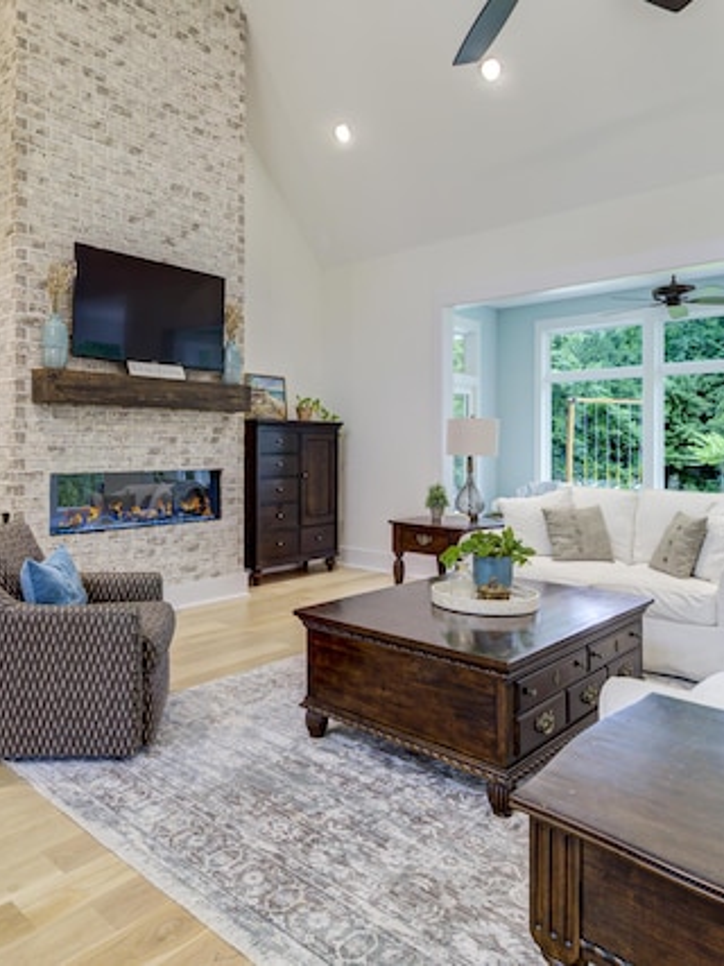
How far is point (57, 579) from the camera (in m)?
2.85
